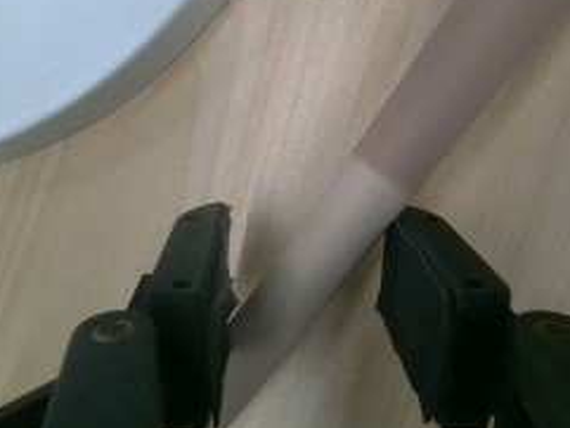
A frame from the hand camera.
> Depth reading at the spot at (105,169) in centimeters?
12.7 centimetres
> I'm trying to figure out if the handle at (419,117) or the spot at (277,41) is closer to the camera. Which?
the handle at (419,117)
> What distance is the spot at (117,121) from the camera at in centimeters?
12.7 centimetres
